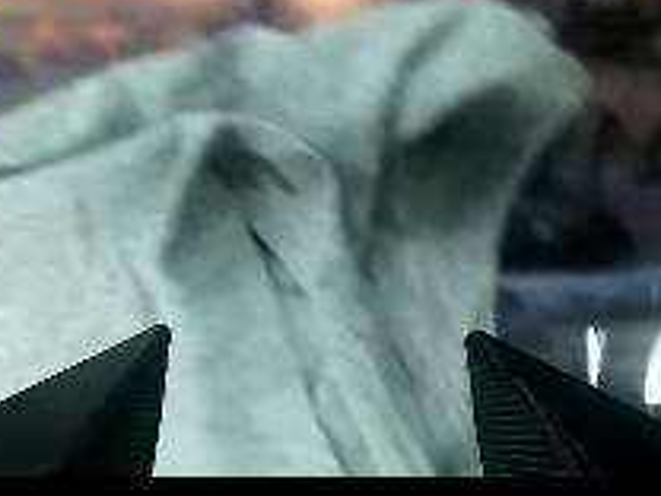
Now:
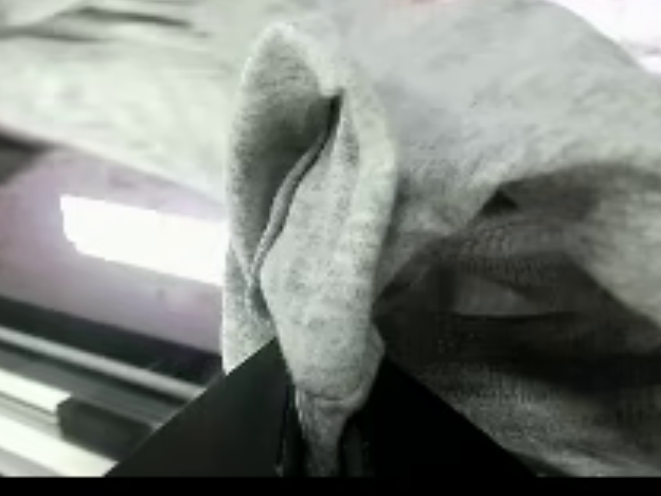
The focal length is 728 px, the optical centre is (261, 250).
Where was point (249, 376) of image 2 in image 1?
on the gripper
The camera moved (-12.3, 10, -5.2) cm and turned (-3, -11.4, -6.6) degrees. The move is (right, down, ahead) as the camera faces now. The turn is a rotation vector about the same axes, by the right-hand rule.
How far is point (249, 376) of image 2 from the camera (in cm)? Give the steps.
In image 1: it moves with the camera, so can't triangulate
Depth by eye ≈ 13.9 cm
